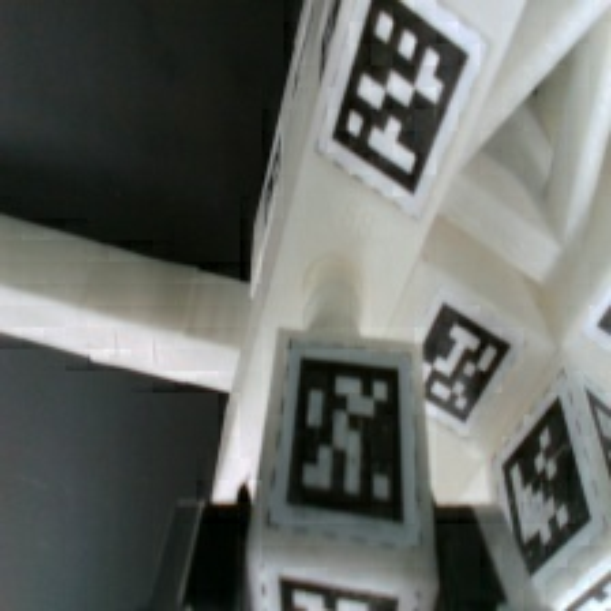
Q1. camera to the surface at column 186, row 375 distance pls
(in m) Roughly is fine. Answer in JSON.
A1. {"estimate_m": 0.22}

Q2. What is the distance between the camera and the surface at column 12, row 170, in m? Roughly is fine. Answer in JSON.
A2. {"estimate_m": 0.22}

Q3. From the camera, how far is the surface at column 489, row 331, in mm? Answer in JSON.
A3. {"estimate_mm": 109}

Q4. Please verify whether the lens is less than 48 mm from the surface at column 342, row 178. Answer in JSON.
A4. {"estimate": false}

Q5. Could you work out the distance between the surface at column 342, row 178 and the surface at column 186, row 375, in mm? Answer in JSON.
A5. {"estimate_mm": 150}

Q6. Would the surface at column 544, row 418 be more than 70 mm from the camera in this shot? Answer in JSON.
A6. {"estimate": true}

